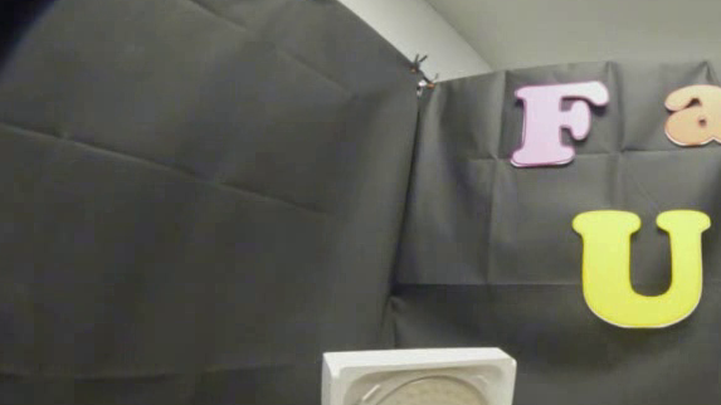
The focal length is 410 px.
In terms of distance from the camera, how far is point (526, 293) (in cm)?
92.4

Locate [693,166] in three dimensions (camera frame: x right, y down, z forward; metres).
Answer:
(0.836, -0.154, 0.782)

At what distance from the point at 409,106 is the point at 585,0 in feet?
5.832

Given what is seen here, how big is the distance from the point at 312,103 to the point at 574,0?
217.0cm

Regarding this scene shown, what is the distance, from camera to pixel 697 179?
2.500 feet

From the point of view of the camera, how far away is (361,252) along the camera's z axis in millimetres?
1169

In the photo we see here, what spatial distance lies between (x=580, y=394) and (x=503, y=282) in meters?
0.388

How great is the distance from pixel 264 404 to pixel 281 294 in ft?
0.950

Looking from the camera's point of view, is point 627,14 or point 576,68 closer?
point 576,68

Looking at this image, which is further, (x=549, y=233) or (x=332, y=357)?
(x=549, y=233)

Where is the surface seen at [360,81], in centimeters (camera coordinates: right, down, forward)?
(-3.3, -44.7, 129.0)

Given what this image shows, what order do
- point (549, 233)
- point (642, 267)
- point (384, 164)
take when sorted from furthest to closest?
1. point (384, 164)
2. point (549, 233)
3. point (642, 267)

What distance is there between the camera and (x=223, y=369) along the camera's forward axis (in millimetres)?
777

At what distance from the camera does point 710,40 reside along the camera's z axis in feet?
5.767

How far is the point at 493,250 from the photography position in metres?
1.038

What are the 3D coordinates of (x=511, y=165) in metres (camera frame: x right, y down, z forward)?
(0.439, -0.133, 1.136)

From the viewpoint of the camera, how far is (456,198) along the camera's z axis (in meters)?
1.201

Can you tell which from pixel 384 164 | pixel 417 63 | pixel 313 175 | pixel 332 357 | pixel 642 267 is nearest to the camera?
pixel 332 357

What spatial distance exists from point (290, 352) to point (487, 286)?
55.4cm

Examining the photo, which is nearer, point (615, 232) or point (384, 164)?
point (615, 232)

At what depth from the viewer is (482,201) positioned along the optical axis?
44.76 inches

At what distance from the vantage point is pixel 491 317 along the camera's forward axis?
37.80 inches

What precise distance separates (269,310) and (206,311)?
0.168m
